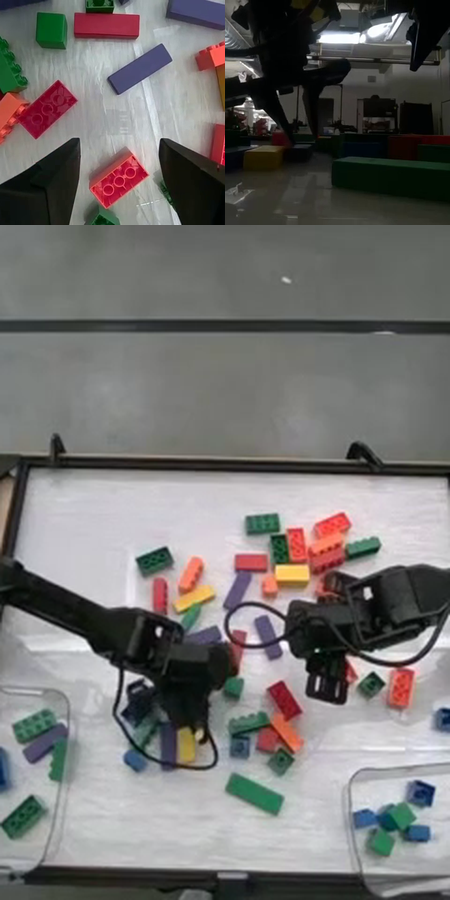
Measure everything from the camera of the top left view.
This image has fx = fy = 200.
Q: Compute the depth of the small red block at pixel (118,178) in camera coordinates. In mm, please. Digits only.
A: 235
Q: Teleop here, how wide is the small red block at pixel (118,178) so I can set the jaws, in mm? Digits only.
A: 41
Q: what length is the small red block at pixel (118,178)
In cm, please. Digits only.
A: 6.4
